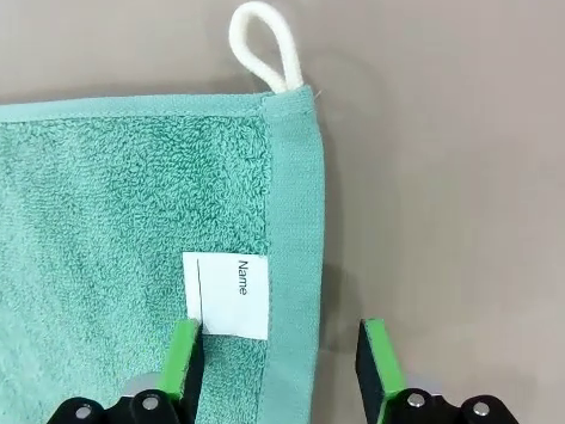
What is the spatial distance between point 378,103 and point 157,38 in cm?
8.2

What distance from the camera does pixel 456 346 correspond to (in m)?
0.155

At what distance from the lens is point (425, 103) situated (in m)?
0.140

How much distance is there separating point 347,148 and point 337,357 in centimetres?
8.0

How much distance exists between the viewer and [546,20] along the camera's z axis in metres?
0.128

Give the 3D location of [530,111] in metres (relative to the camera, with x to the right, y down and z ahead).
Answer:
(0.089, -0.036, 0.135)

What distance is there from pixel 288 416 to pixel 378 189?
0.085m

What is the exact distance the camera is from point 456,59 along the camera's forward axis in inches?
5.32

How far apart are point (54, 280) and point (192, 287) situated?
0.190 feet

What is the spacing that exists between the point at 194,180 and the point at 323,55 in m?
0.061

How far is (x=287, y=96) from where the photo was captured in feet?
0.431

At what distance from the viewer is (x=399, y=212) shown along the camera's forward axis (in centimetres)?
14.8

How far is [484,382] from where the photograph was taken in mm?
157

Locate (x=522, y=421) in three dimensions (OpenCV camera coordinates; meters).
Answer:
(0.109, 0.094, 0.159)

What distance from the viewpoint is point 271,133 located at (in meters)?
0.134

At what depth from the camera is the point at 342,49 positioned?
139 mm

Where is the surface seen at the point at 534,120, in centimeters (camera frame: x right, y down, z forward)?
(9.1, -3.3, 13.6)

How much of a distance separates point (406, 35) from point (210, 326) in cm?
11.9
